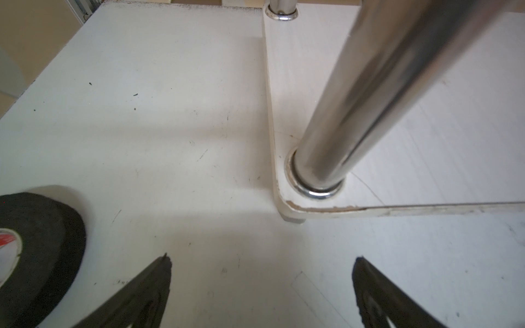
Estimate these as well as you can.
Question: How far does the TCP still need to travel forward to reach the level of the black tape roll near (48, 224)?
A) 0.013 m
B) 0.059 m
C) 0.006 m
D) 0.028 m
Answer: D

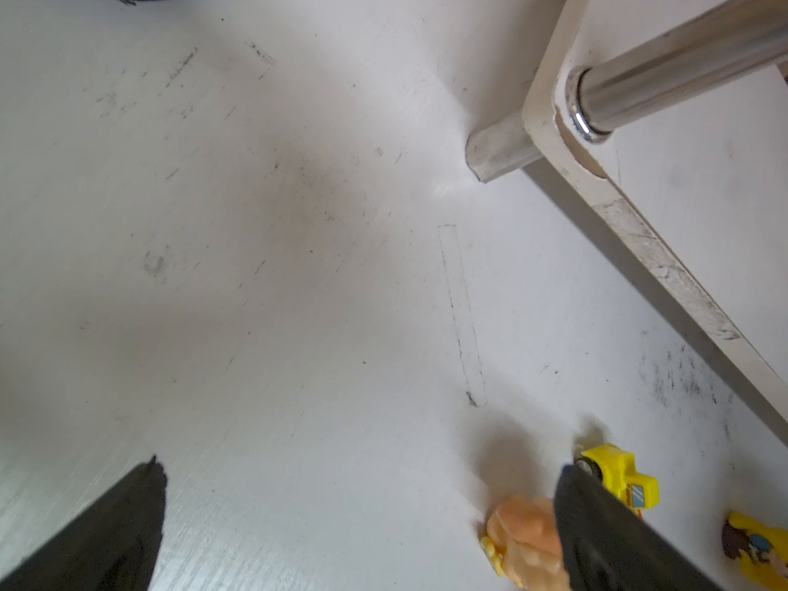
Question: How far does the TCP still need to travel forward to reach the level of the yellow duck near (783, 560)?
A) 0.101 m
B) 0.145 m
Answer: A

